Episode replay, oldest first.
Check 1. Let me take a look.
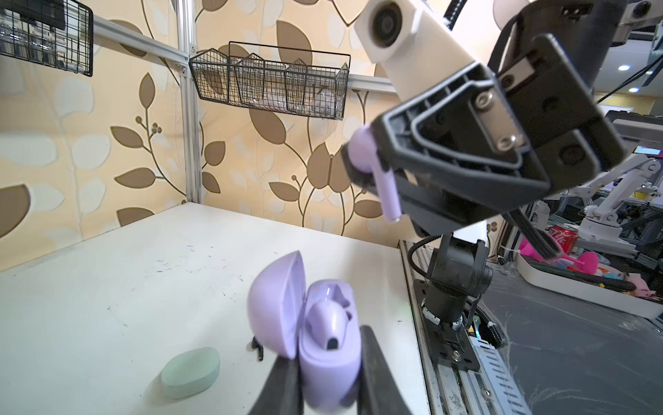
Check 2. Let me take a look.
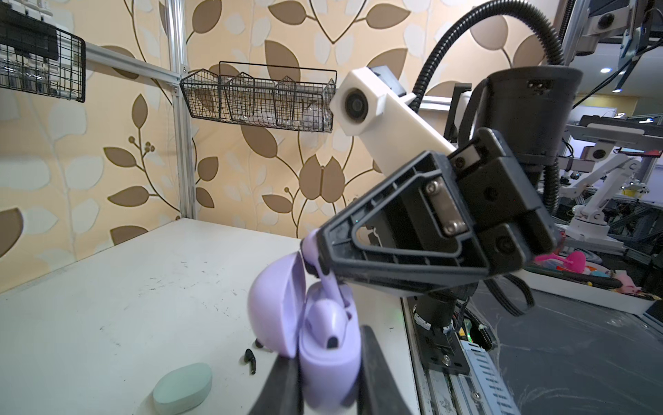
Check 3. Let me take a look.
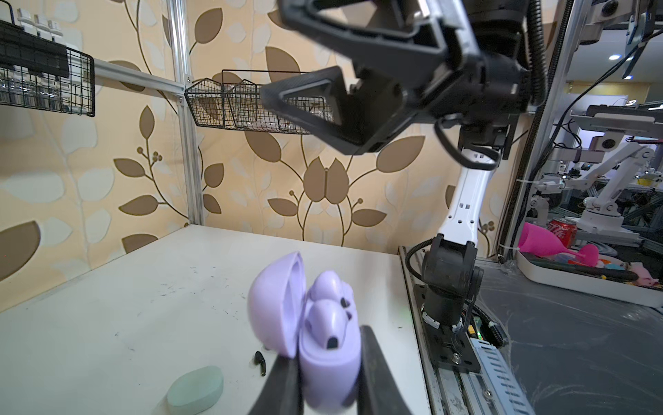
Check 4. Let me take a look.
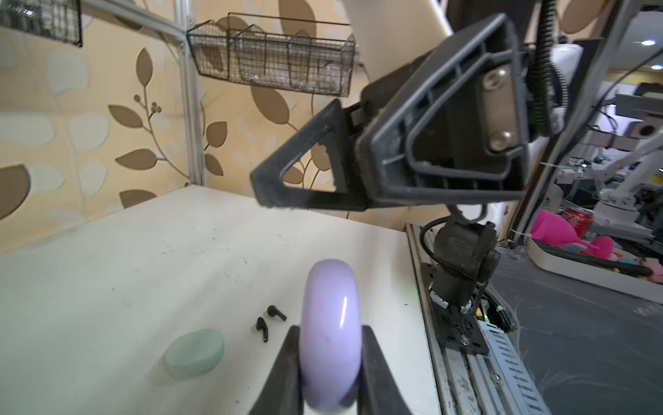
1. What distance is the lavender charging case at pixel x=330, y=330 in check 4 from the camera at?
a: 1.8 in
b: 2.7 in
b: 2.7 in
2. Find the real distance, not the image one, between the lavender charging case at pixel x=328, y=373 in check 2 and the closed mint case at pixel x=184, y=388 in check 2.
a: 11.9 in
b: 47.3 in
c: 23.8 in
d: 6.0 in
a: 11.9 in
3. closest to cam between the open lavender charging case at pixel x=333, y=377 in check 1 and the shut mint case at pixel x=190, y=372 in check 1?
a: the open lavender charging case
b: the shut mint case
a: the open lavender charging case
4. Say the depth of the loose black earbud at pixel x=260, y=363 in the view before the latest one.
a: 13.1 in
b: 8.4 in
a: 13.1 in
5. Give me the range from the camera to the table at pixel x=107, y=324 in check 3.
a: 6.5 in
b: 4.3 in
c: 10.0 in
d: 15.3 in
d: 15.3 in
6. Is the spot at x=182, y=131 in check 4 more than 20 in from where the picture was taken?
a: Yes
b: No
a: Yes
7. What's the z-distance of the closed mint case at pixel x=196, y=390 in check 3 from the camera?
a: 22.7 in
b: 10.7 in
b: 10.7 in
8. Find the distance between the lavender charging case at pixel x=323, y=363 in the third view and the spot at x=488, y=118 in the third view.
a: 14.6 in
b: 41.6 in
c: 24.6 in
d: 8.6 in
d: 8.6 in
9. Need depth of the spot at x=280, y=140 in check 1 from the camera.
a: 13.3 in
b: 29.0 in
b: 29.0 in
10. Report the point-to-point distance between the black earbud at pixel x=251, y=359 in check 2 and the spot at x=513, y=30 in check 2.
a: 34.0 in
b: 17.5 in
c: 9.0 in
a: 34.0 in
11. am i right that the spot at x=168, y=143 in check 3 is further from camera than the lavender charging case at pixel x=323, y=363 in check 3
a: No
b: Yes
b: Yes
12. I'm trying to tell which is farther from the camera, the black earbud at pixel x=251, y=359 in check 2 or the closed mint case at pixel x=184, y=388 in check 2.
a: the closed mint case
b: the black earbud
b: the black earbud
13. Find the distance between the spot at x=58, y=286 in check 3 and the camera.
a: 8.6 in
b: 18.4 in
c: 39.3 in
b: 18.4 in
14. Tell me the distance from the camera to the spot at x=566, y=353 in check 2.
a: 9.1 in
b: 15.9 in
b: 15.9 in
